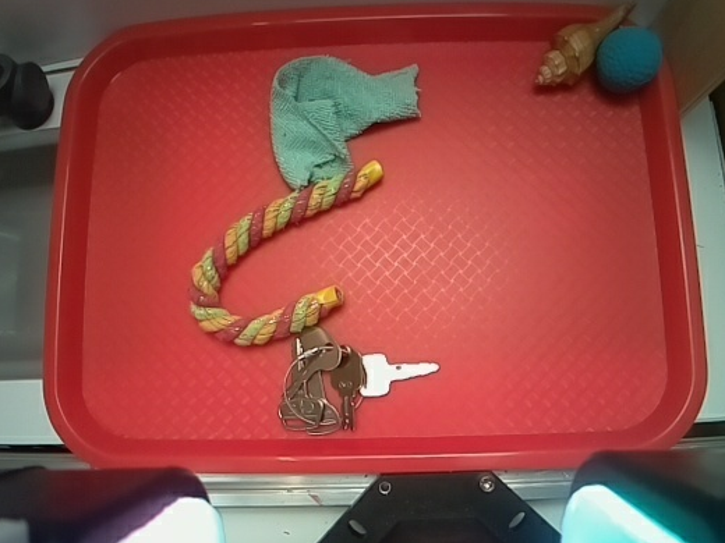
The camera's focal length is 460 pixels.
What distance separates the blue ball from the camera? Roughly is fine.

About 265 millimetres

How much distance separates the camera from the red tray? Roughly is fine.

About 287 millimetres

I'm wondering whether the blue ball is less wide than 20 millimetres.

No

